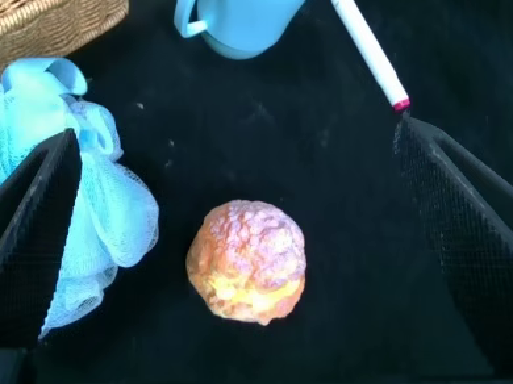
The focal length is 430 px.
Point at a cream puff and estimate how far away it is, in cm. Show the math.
Position in the image: (246, 261)
Opposite edges: (238, 319), (255, 201)
Span in the image = √((255 - 238)² + (319 - 201)²) = 119 px
Physical span ≈ 7.3 cm
Distance from the camera = focal length × physical span / span in the image = 430 × 7.3 / 119 = 26.4 cm
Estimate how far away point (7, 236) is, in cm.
8.2
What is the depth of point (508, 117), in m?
0.41
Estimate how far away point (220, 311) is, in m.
0.26
